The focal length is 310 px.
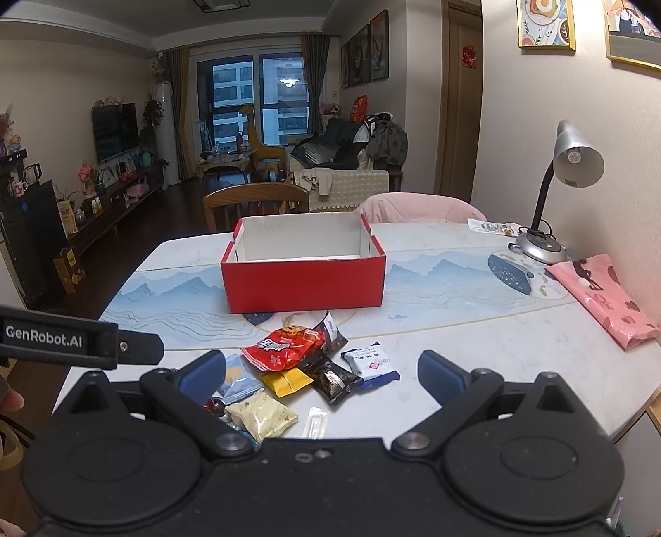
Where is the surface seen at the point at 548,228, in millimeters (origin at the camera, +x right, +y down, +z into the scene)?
(731, -175, 802)

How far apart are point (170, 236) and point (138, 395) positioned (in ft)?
9.972

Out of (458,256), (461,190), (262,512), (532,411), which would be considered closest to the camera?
(262,512)

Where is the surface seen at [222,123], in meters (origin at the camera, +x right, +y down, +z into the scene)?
(-1.730, -2.677, 4.521)

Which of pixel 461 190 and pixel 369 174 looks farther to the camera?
pixel 461 190

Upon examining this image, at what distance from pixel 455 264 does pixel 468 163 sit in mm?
2136

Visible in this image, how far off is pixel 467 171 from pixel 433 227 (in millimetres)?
1930

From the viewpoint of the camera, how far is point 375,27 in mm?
2188

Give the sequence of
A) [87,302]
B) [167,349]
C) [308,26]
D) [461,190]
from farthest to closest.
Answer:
1. [308,26]
2. [461,190]
3. [87,302]
4. [167,349]

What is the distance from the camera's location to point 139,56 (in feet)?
10.108

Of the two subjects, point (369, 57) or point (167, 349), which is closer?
point (167, 349)

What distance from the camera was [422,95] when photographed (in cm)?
195.8

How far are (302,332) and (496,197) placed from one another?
3.871 feet

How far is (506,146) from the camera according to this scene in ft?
3.425

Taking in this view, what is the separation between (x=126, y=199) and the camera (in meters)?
3.090

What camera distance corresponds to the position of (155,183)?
385.3cm

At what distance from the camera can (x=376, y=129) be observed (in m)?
2.187

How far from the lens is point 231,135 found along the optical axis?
15.127ft

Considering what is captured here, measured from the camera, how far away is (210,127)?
449.6 cm

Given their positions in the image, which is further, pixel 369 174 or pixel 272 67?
pixel 272 67

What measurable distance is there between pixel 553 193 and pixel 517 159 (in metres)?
0.258

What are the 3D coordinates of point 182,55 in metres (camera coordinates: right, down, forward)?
(-2.280, -3.638, 3.555)

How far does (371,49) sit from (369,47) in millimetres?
84
